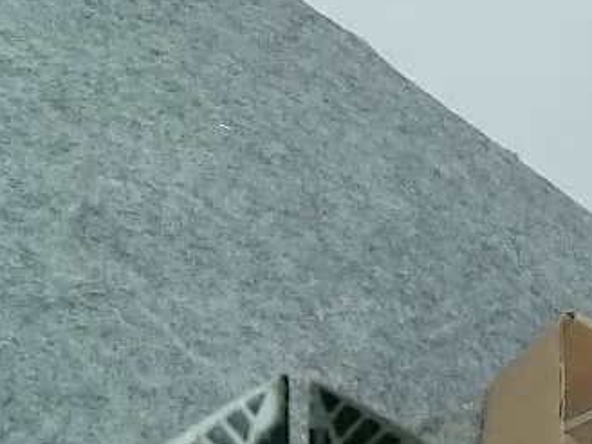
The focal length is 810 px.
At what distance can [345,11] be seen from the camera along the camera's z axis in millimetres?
547

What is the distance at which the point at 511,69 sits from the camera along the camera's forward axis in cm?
52.9

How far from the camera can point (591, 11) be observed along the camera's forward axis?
490 mm

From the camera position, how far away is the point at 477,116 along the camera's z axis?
0.554 m

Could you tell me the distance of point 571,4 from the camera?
49.3 centimetres

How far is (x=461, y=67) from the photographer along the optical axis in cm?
54.0

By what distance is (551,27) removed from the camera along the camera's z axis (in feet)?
1.657
